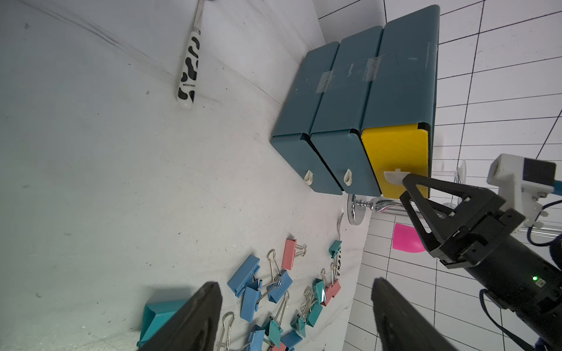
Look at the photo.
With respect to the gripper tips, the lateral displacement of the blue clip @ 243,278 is 6.8 centimetres to the left.
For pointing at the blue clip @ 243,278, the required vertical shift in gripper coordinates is down.
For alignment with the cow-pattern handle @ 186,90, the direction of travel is left.
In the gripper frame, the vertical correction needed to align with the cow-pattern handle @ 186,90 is 7.0 centimetres up.
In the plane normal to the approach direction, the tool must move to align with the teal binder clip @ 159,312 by 12.7 centimetres to the left and 10.7 centimetres down.
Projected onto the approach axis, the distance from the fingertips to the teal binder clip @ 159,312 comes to 5.1 centimetres.
